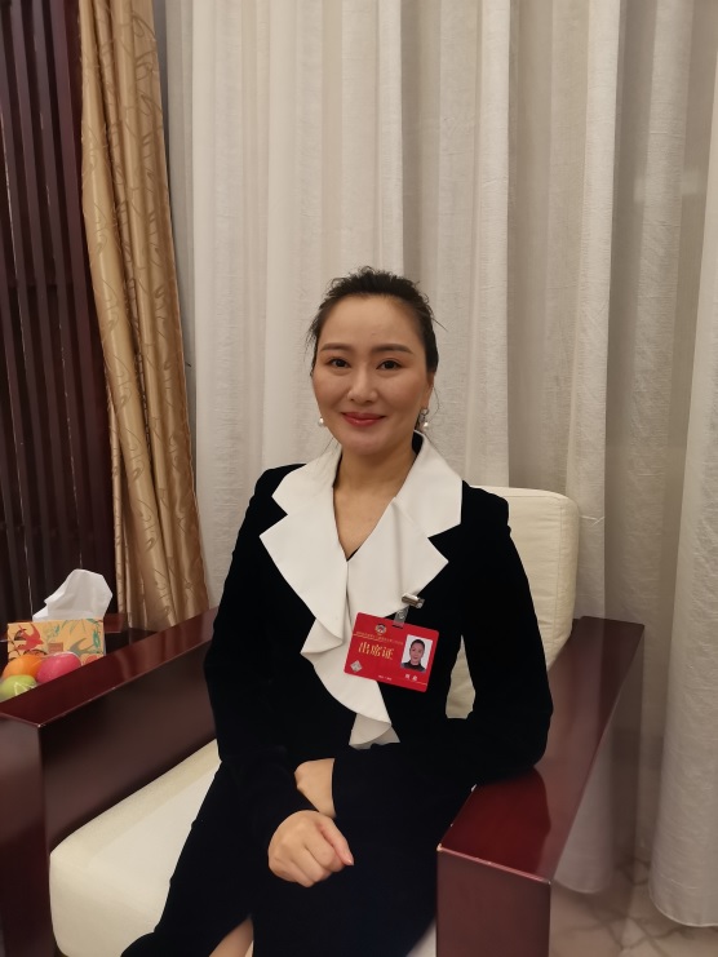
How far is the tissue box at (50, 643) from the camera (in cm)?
140.6
